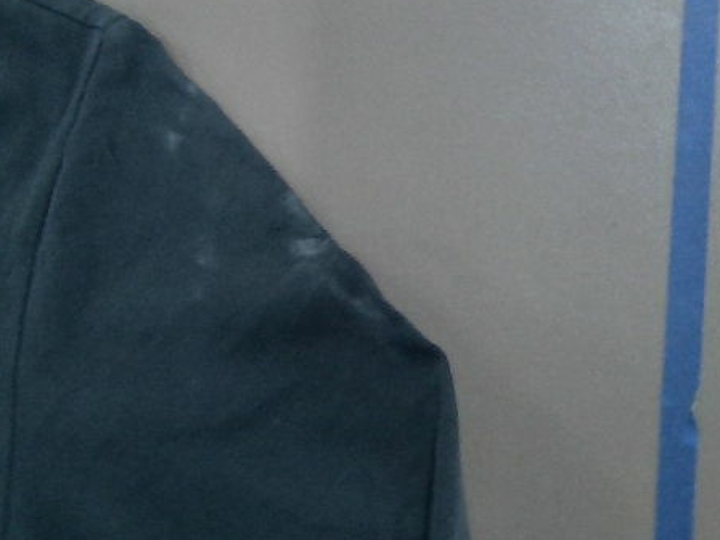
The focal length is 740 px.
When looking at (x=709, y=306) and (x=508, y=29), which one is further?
(x=508, y=29)

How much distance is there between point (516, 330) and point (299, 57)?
115mm

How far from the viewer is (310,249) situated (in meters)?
0.236

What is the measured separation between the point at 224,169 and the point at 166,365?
0.066 m

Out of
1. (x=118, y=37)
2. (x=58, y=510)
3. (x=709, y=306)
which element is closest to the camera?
(x=709, y=306)

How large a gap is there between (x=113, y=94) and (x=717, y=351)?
0.207m

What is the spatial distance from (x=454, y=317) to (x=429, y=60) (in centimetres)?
8.3

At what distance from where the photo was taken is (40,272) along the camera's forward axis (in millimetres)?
249

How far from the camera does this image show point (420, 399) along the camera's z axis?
0.724 feet

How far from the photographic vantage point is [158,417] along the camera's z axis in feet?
0.768

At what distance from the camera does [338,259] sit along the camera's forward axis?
233 mm

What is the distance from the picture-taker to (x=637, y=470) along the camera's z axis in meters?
0.205

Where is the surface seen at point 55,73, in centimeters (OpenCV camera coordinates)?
(-10.7, -6.9, 26.4)

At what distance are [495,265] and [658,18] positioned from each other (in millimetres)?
90

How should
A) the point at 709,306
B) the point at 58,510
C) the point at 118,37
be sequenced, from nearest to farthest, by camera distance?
the point at 709,306 < the point at 58,510 < the point at 118,37

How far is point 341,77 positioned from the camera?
0.801 ft

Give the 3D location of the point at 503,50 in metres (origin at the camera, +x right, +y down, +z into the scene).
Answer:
(0.045, -0.069, 0.234)

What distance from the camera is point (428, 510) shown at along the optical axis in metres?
0.214

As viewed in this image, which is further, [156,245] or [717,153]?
[156,245]

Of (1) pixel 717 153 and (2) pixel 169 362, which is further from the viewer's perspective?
(2) pixel 169 362

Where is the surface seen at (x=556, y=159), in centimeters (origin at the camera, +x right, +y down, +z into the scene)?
(6.0, -3.3, 22.5)

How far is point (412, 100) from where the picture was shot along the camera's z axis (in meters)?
0.238
